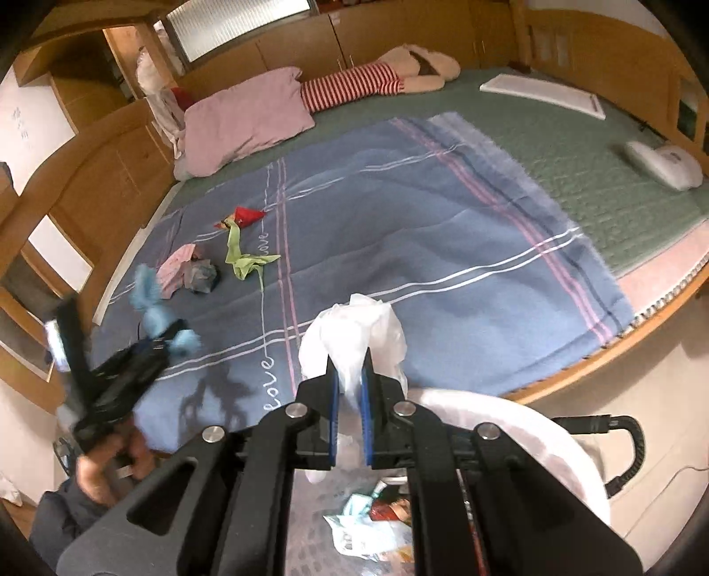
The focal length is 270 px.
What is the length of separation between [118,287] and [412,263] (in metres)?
0.78

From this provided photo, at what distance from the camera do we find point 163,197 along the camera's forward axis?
0.85 metres

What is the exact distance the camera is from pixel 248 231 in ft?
1.59

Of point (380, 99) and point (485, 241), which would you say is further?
point (380, 99)

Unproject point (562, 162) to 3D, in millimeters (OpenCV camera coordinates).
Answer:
(424, -252, 379)

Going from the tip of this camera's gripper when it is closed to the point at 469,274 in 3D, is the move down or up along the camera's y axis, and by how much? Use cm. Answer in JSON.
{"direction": "up", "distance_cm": 5.3}

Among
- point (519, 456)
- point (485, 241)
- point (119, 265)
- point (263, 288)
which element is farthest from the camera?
point (119, 265)

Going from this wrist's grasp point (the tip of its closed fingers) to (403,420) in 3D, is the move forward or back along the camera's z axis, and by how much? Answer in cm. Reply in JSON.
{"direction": "back", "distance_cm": 5.5}

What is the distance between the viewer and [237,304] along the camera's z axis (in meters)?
0.37

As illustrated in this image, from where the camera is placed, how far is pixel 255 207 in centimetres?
53.9

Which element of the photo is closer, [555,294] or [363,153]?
[555,294]

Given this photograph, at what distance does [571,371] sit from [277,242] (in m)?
0.46

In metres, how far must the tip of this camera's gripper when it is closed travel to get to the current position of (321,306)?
0.20

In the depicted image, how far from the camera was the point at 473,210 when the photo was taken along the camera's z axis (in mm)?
354

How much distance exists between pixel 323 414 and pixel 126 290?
2.411ft

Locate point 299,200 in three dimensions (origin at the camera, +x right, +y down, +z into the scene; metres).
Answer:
(-0.100, -0.169, 0.501)

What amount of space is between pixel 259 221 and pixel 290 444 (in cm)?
49.1

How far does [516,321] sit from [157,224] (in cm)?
99.0

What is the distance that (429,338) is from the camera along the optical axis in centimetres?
26.5

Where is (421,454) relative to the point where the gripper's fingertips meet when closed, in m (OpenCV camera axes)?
(0.017, 0.006, -0.070)

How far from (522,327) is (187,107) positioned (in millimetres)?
1566

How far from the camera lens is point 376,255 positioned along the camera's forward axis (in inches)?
13.90

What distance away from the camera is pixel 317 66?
1039 mm

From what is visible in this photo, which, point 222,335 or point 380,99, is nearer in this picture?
point 222,335

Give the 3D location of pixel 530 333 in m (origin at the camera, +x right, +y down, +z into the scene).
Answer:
(0.185, 0.047, 0.235)

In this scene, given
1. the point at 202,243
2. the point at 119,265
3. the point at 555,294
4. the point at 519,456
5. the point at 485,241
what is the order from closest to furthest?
the point at 519,456 < the point at 555,294 < the point at 485,241 < the point at 202,243 < the point at 119,265

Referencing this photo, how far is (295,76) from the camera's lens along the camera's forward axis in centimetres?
84.6
